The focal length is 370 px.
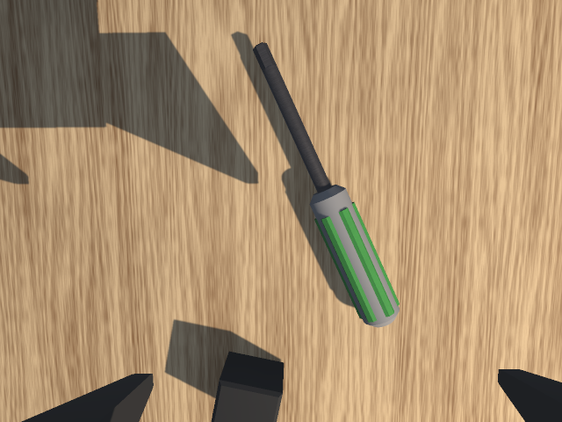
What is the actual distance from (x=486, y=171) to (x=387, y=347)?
93 millimetres

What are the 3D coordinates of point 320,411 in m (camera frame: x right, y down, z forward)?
(0.019, 0.098, 0.181)

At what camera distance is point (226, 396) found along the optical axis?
6.01 inches

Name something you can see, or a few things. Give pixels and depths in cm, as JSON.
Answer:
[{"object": "cube", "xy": [248, 389], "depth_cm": 15.2}, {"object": "screwdriver", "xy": [336, 216], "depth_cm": 15.2}]

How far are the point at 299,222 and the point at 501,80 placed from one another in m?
0.11

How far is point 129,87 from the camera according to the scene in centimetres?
16.6

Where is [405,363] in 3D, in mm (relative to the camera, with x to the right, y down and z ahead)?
(59, 73, 177)

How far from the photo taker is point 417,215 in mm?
169

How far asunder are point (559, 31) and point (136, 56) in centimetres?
18.3

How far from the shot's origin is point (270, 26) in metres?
0.16

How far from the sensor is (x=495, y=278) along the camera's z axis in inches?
6.73

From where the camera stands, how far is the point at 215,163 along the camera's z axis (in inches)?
6.63

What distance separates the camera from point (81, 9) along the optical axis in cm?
16.2

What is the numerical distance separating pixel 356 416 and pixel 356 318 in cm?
4.9

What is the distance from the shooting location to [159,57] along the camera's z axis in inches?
6.45
